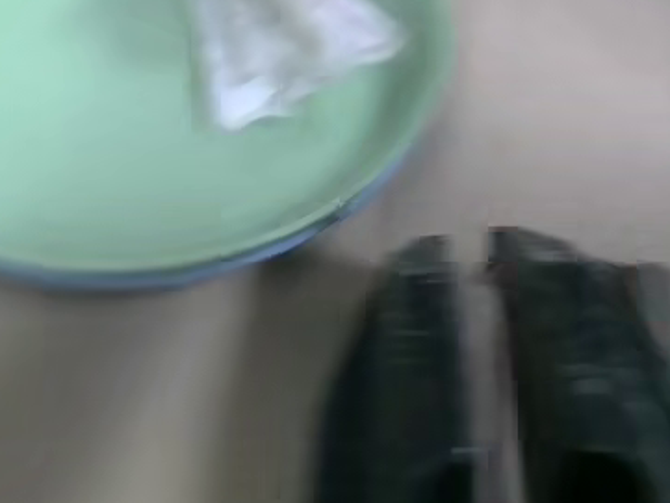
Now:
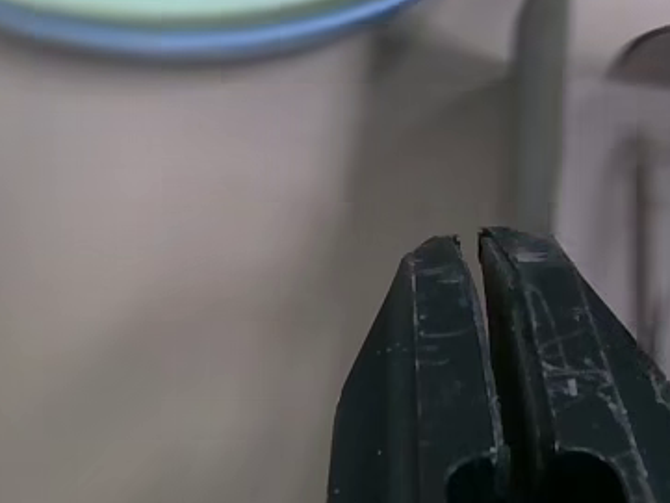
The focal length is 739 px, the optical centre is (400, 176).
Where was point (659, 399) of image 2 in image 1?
on the gripper
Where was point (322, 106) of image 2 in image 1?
[244, 317]
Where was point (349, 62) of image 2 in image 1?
[267, 276]
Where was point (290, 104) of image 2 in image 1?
[218, 317]
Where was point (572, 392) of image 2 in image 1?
on the gripper
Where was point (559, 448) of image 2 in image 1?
on the gripper
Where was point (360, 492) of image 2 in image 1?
on the gripper
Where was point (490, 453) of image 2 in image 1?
on the gripper
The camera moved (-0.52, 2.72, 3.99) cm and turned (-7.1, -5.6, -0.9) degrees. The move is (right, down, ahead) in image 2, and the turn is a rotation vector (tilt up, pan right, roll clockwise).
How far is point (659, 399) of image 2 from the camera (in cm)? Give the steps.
Same point in image 1: it moves with the camera, so can't triangulate
Depth ≈ 6.6 cm
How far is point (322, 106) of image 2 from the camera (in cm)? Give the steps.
Same point in image 1: (244, 317)
Lens distortion: small
With the camera's turn undone = (244, 317) rotated by (7.1, 5.6, 0.9) degrees = (319, 220)
Parallax in y = 220 - 106 = 114 px
Pixels from centre = 220 - 176 = 44 px
Depth = (focal length · move down - pixels from centre · move ahead) / parallax = (739 · 2.72 - 44 · 3.99) / 114 = (2010.08 - 175.56) / 114 = 1834.52 / 114 = 16.1 cm
